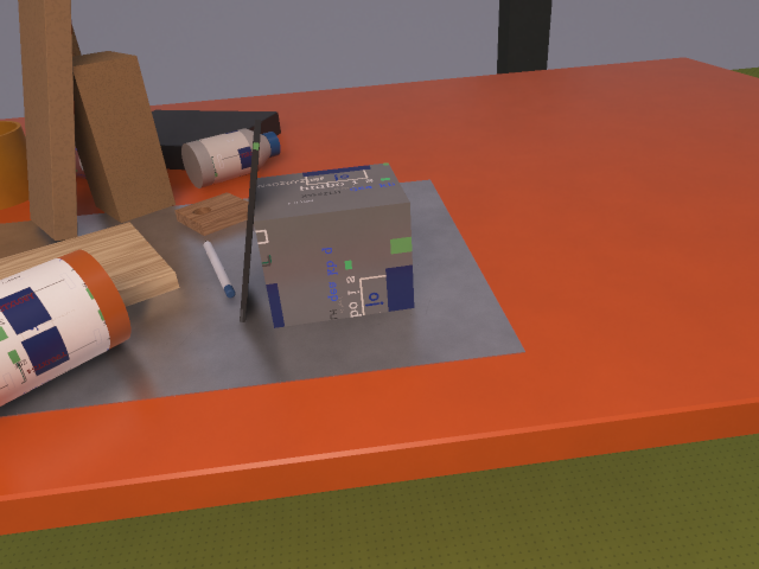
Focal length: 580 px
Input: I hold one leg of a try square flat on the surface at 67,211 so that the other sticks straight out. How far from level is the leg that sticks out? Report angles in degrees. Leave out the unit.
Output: 0
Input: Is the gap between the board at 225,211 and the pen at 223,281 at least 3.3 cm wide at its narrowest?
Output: nope
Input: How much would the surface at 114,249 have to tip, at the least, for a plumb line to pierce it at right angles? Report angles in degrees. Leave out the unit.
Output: 0
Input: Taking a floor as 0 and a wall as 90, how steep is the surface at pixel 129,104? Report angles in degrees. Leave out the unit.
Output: 90
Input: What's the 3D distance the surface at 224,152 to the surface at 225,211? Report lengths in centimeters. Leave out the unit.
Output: 11.8
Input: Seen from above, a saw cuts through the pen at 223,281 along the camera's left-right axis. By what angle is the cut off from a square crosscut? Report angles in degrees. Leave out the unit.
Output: 23
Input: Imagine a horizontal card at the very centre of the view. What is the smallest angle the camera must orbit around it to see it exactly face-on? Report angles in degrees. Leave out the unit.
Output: 60
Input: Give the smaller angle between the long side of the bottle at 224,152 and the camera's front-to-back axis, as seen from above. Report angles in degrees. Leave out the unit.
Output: 53
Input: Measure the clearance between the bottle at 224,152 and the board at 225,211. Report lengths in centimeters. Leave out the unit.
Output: 5.0
